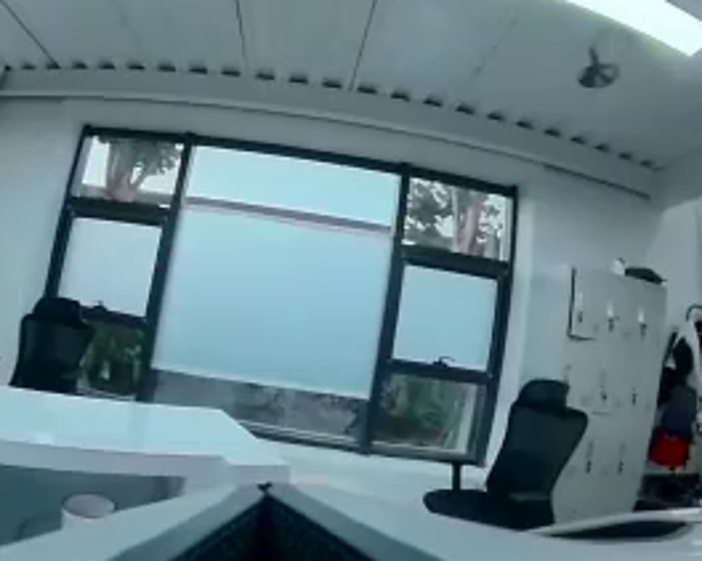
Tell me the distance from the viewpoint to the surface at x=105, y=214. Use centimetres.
Estimated at 245.6 cm.

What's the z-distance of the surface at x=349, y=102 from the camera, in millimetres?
Approximately 2587 mm.

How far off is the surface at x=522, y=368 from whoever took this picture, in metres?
About 2.693 m from the camera.

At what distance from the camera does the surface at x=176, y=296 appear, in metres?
It's about 2.531 m away.

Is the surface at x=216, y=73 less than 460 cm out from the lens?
yes

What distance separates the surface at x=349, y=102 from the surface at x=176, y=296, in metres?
Close to 1.746 m.

